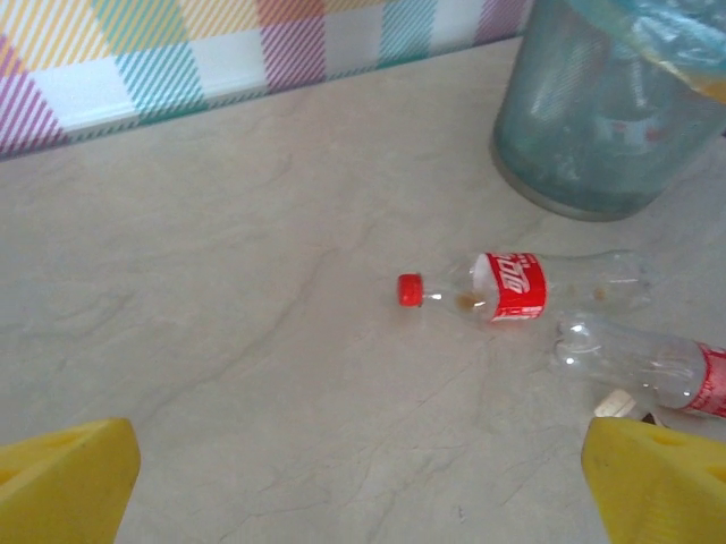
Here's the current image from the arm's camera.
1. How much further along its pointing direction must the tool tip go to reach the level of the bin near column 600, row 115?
Approximately 14.9 inches.
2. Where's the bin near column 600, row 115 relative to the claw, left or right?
Right.
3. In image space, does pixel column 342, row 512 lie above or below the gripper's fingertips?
Below.
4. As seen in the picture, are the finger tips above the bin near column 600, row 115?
No.
